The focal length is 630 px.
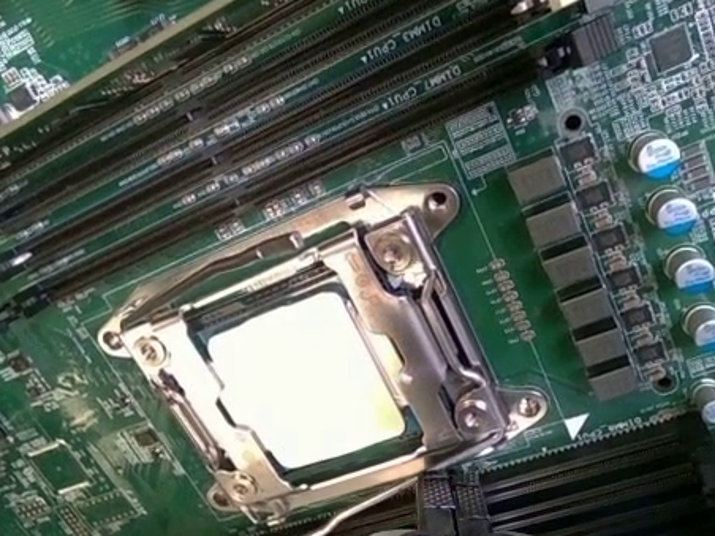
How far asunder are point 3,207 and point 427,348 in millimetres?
107

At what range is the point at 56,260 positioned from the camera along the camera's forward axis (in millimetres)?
161

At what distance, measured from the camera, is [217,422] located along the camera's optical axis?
0.541 feet

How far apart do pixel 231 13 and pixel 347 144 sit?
35 mm

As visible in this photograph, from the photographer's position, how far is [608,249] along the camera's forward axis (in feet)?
0.443

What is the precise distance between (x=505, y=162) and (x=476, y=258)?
0.023m

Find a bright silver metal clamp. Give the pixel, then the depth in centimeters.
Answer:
(438, 320), 14.3 centimeters

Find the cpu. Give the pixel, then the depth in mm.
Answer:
[306, 383], 154 mm

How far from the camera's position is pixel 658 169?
119mm

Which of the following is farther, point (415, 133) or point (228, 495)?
point (228, 495)

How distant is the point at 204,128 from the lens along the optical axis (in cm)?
14.1

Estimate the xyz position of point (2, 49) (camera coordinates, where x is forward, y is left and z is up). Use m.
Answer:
(0.147, 0.079, 0.049)

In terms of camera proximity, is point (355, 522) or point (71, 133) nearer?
point (71, 133)

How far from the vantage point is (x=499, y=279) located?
142 millimetres

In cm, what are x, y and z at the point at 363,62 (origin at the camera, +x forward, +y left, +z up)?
(13.0, -0.1, 4.2)

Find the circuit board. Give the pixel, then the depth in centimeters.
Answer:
(525, 130), 13.0 centimeters

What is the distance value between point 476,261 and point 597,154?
0.035 metres

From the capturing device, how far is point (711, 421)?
0.136 metres

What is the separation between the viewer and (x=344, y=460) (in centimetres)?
16.2

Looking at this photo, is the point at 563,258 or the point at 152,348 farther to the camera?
the point at 152,348
